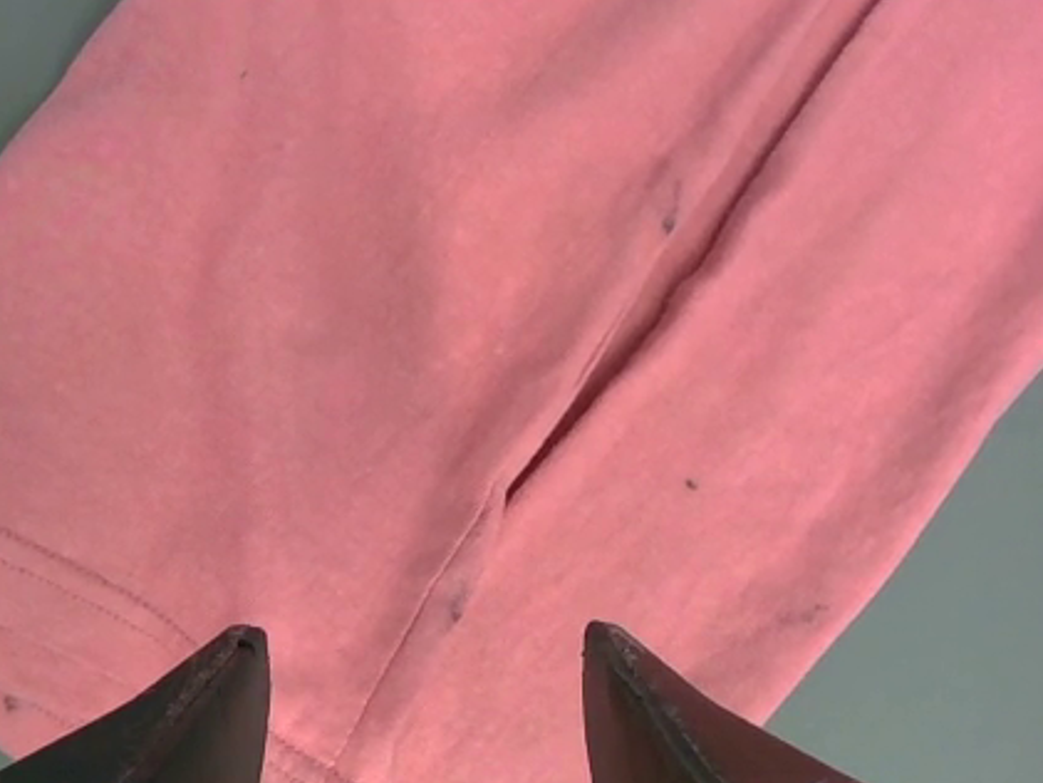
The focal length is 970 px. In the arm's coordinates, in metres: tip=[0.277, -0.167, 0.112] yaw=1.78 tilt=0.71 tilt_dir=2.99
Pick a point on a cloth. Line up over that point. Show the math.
Cloth: at (439, 296)
Spot straight below the gripper: (320, 523)
Error right in the picture: about 0.030 m
Error up in the picture: about 0.053 m
Picture right, in the arm's axes = (cos(yaw), sin(yaw)) = (cos(1.78), sin(1.78)) = (-0.208, 0.978)
Picture up, in the arm's axes = (-sin(yaw), cos(yaw)) = (-0.978, -0.208)
Move = error right * picture right + error up * picture up = 0.030 * (-0.208, 0.978) + 0.053 * (-0.978, -0.208) = (-0.058, 0.018) m
Target = tip + move = (0.277, -0.167) + (-0.058, 0.018) = (0.219, -0.149) m
Distance to move = sqrt((-0.058)^2 + 0.018^2) = 0.061 m
Lined up before moving (within 0.02 m)? 0.061 >= 0.02, so no
